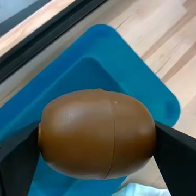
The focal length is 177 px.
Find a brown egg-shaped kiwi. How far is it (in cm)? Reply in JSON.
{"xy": [97, 133], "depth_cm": 8.1}
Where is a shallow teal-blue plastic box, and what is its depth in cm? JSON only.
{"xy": [126, 70], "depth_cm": 20.4}
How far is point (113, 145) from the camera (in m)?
0.081
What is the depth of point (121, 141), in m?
0.082
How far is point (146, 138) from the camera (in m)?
0.087
